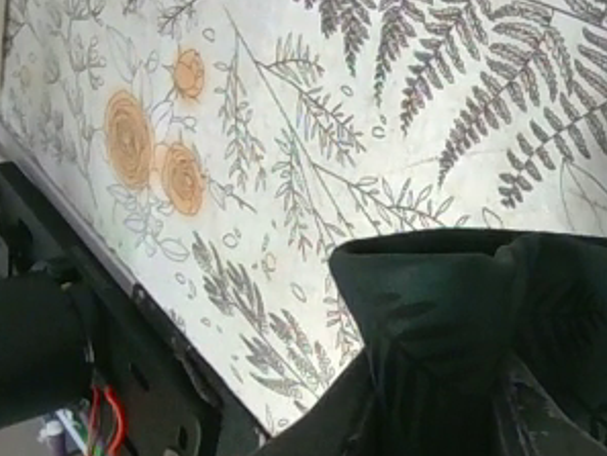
The spot at pixel (548, 244) lies at roughly 14.3 cm from the camera.
The spot at pixel (325, 115) lies at roughly 26.6 cm from the camera.
The spot at pixel (605, 266) lies at roughly 14.4 cm from the camera.
